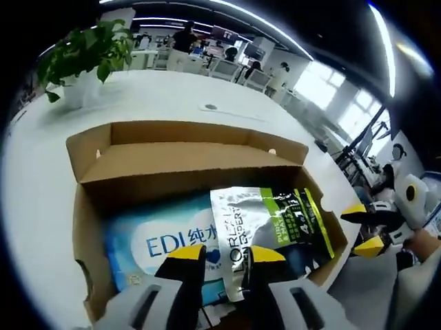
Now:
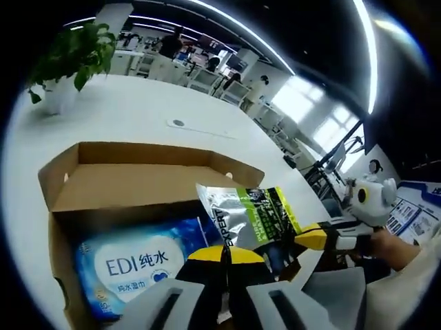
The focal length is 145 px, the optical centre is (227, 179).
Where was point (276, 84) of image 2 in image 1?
[296, 70]
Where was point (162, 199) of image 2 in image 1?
[215, 165]
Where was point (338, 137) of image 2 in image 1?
[363, 122]
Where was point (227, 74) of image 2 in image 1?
[247, 63]
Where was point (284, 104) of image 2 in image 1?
[306, 91]
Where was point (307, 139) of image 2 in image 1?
[333, 125]
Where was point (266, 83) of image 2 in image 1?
[287, 70]
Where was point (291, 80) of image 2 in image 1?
[311, 66]
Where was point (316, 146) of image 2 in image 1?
[342, 133]
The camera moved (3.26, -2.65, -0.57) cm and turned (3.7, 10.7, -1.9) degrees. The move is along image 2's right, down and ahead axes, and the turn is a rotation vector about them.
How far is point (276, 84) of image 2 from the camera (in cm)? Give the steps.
In image 1: (296, 70)
Lens distortion: too large to triangulate
Depth: about 425.4 cm
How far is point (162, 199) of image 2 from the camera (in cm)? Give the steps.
In image 1: (215, 165)
Lens distortion: too large to triangulate
Depth: about 14.5 cm
